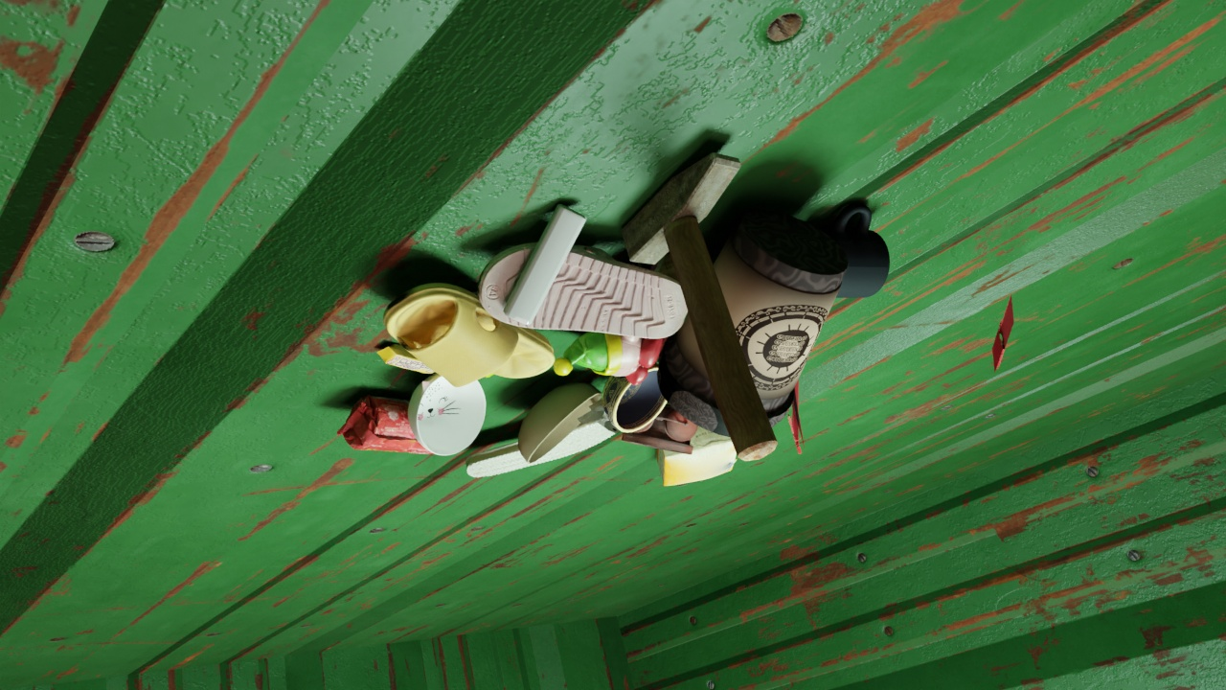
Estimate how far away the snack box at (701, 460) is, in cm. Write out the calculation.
Edge pixels: (660, 467), (732, 445)
True size across the line of sight ≈ 14.6 cm
Size in pixels = √((732 - 660)² + (467 - 445)²) = 75 px
Focal length ≈ 880 px
Distance from the camera = focal length × true size / size in pixels = 880 × 14.6 / 75 = 171.3 cm
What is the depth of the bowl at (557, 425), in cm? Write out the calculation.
Edge pixels: (517, 444), (596, 390)
True size across the line of sight ≈ 14.3 cm
Size in pixels = √((596 - 517)² + (444 - 390)²) = 96 px
Distance from the camera = focal length × true size / size in pixels = 880 × 14.3 / 96 = 131.1 cm
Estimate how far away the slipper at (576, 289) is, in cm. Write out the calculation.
Edge pixels: (479, 281), (684, 299)
True size across the line of sight ≈ 22.9 cm
Size in pixels = √((684 - 479)² + (299 - 281)²) = 206 px
Distance from the camera = focal length × true size / size in pixels = 880 × 22.9 / 206 = 97.8 cm
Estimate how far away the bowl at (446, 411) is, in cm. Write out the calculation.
Edge pixels: (442, 376), (442, 456)
True size across the line of sight ≈ 10.7 cm
Size in pixels = 456 - 376 = 80 px
Distance from the camera = focal length × true size / size in pixels = 880 × 10.7 / 80 = 117.7 cm
